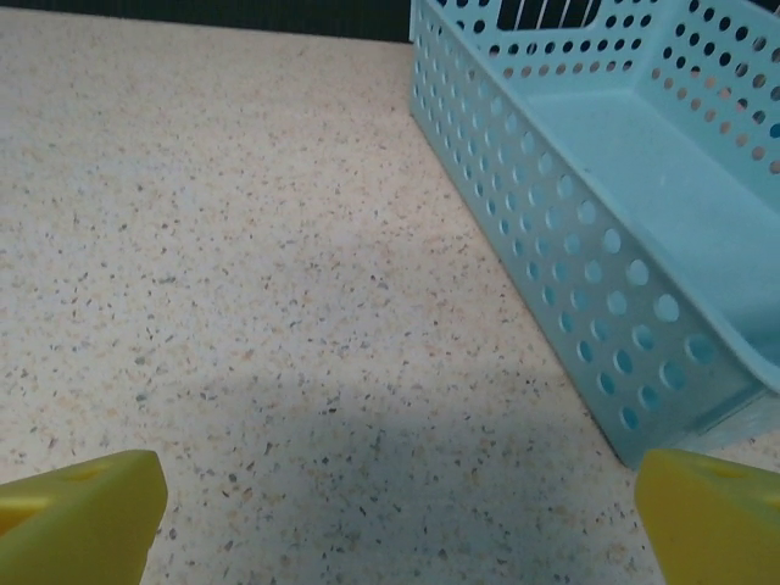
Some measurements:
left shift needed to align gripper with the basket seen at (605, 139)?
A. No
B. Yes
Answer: A
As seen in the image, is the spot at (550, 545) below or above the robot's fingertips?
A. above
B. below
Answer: B
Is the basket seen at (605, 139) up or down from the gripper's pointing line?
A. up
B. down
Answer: A
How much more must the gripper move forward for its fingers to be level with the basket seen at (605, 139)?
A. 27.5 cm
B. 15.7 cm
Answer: A
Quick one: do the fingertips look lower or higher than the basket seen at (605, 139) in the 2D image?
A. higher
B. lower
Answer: B
